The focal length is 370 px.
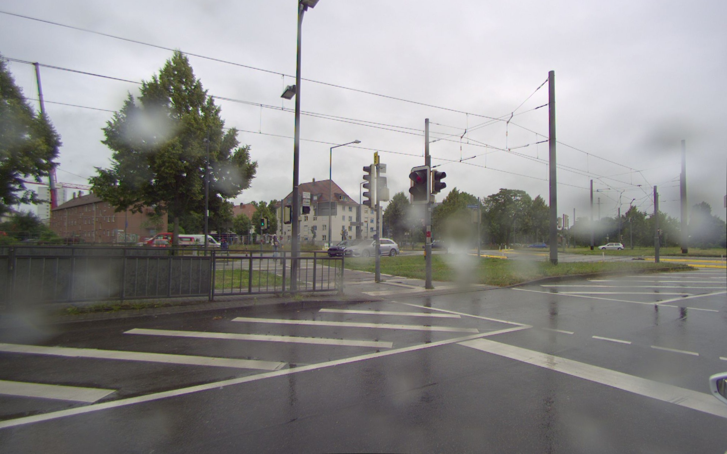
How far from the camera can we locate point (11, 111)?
72.2ft

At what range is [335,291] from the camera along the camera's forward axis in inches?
333

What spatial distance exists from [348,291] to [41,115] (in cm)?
2670

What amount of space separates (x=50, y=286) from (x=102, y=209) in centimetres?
8733

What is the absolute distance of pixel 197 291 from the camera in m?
6.94

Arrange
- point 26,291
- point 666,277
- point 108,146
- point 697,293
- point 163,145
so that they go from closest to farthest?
1. point 26,291
2. point 697,293
3. point 666,277
4. point 163,145
5. point 108,146

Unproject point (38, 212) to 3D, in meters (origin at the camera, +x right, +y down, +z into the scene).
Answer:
(-69.67, -3.44, 79.17)

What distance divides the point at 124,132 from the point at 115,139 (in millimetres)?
795

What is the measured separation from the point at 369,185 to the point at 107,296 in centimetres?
770

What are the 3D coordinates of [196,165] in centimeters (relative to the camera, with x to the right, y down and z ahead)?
(-1274, -461, 2800)

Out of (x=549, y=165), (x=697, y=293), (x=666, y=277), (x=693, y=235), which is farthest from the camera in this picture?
(x=693, y=235)

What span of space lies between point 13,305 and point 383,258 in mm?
18063

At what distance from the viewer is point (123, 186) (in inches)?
1045

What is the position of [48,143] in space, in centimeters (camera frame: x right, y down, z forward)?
(-2131, -559, 2500)

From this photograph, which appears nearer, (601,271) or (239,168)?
(601,271)

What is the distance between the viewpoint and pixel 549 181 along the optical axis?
1671 cm

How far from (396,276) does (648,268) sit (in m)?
10.4

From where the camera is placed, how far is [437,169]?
1001 cm

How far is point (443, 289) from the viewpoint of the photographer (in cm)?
952

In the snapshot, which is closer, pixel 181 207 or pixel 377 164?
pixel 377 164

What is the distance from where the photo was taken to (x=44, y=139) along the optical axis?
24372mm

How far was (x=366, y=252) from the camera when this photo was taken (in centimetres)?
2601

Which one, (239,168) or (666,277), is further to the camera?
(239,168)
